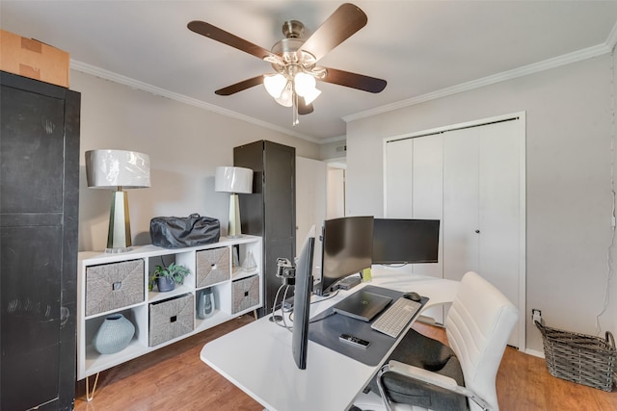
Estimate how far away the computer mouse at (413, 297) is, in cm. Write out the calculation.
Edge pixels: (403, 294), (421, 299)
Actual size: about 11.5 cm
Size in the image = sqrt((421 - 403)^2 + (299 - 294)^2) = 19 px
Focal length: about 250 px
Distance = focal length * actual size / size in the image = 250 * 11.5 / 19 = 151.3 cm
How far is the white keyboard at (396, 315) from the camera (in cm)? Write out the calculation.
Edge pixels: (410, 299), (382, 333)
Actual size: about 22.5 cm
Size in the image = sqrt((410 - 382)^2 + (333 - 299)^2) = 44 px
Distance = focal length * actual size / size in the image = 250 * 22.5 / 44 = 127.8 cm
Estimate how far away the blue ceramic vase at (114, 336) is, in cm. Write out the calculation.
Edge pixels: (95, 334), (134, 334)
Actual size: about 28.9 cm
Size in the image = 134 - 95 = 39 px
Distance = focal length * actual size / size in the image = 250 * 28.9 / 39 = 185.3 cm
